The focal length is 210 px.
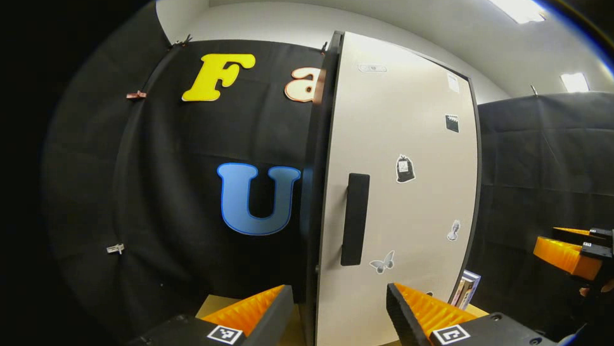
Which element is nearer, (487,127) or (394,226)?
(394,226)

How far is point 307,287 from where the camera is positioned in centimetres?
30.9

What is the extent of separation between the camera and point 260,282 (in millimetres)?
723

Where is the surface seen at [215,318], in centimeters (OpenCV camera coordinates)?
(-6.5, 10.1, 8.8)

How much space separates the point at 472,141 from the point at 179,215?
983 mm

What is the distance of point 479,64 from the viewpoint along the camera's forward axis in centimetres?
113.3

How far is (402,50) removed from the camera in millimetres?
345

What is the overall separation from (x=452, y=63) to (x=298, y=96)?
4.868 feet

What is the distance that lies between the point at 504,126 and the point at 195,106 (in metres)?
1.65

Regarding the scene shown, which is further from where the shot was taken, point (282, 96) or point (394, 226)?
point (282, 96)

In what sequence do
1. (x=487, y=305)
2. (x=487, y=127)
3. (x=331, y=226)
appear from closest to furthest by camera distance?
(x=331, y=226)
(x=487, y=305)
(x=487, y=127)

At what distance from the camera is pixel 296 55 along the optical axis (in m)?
0.87

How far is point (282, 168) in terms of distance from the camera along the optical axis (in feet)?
2.62

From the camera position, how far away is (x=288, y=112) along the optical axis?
830mm

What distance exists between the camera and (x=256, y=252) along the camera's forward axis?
73.9cm

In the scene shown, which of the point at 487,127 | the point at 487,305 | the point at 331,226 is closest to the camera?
the point at 331,226

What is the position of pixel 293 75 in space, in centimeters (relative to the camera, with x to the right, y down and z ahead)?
(-8.1, -51.9, 85.2)

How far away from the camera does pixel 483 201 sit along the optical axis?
0.88 metres

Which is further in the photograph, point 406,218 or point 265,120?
point 265,120

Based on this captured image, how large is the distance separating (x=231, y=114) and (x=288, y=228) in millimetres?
577

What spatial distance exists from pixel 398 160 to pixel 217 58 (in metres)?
0.97

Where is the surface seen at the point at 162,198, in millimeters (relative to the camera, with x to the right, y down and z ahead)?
(-596, 96, 668)

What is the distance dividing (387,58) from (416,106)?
5.34 inches
